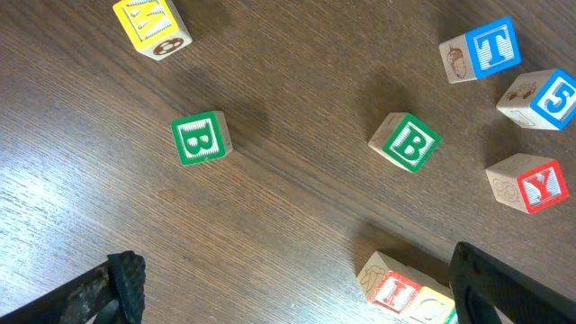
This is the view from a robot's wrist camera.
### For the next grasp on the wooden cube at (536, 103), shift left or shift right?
Right

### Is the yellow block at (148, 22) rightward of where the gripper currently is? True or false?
False

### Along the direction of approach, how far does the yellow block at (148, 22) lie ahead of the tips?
122mm

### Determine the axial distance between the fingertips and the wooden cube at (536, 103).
118mm

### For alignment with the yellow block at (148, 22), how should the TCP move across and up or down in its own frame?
Left 83mm, up 71mm

